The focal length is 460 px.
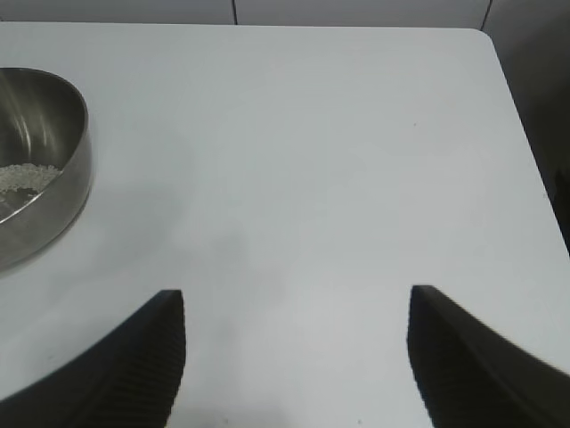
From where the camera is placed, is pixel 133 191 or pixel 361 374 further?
pixel 133 191

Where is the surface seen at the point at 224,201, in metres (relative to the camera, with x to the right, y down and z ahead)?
(-0.059, -0.002, 0.430)

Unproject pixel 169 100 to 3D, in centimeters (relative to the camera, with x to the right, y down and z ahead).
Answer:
(-13.5, -11.8, 52.2)

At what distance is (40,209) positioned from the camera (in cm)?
34.7

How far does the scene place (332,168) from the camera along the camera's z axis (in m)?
0.457

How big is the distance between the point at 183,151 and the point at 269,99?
4.72 inches

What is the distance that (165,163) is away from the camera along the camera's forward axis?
1.508 ft

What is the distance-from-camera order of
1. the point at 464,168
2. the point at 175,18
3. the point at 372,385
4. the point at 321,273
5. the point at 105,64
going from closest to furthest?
1. the point at 372,385
2. the point at 321,273
3. the point at 464,168
4. the point at 105,64
5. the point at 175,18

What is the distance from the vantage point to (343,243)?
0.401 meters

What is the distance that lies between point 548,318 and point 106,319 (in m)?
0.345

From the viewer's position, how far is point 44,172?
445mm

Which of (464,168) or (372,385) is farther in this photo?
(464,168)

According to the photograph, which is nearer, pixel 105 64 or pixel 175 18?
pixel 105 64

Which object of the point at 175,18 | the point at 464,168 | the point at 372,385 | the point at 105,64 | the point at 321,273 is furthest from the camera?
the point at 175,18

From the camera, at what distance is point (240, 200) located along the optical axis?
1.412 ft

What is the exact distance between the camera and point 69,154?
44.0 cm

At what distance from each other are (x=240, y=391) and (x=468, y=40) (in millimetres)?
515

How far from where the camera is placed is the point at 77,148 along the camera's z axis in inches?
14.42

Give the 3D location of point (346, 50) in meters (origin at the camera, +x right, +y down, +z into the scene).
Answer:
(0.075, -0.196, 0.585)

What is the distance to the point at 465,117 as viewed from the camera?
506mm

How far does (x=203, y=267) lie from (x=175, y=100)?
227 mm

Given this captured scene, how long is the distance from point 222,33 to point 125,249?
0.344 metres

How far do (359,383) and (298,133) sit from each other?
262mm
